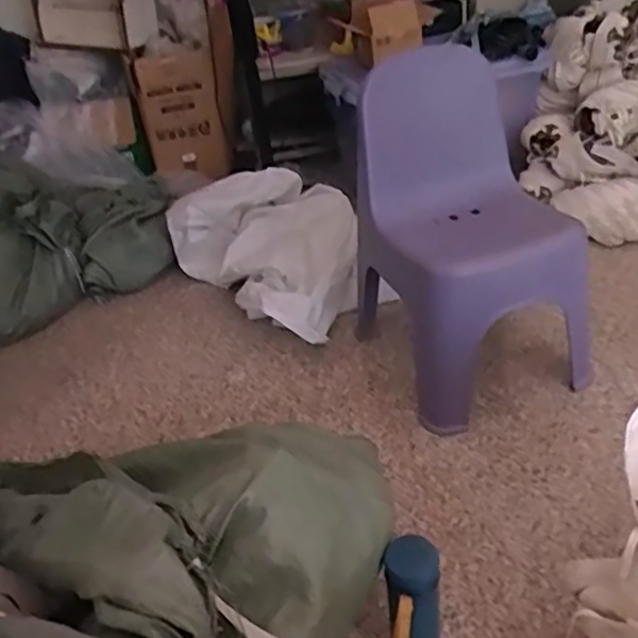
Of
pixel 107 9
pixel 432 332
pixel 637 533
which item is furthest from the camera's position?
pixel 107 9

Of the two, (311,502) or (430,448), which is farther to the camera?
(430,448)

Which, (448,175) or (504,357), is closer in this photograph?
(448,175)

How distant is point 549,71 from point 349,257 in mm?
784

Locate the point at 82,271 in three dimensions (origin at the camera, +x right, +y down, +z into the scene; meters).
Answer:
(-0.504, -0.101, 1.441)

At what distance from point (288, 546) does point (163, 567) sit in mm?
143

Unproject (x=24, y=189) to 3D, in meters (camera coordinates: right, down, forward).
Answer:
(-0.576, -0.253, 1.326)

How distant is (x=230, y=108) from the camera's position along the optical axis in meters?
1.73

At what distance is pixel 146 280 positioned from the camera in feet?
5.01

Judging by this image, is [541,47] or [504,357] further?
[541,47]

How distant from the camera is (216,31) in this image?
5.144 ft

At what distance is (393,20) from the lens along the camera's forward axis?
1649 millimetres

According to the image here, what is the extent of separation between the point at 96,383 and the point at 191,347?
203 mm

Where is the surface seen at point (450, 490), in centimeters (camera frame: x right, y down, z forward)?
(21.2, 27.7, 109.2)

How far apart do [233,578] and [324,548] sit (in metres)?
0.10

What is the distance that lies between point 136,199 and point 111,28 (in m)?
0.73

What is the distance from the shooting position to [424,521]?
104.6cm

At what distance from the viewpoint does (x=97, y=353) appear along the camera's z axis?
137.4 cm

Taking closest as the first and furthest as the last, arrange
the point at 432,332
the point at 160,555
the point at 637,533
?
the point at 160,555 < the point at 637,533 < the point at 432,332

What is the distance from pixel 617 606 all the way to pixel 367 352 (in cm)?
69.2

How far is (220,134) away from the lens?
1.73m

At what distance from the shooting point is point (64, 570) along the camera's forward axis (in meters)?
0.64

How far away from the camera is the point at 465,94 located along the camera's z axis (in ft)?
3.80
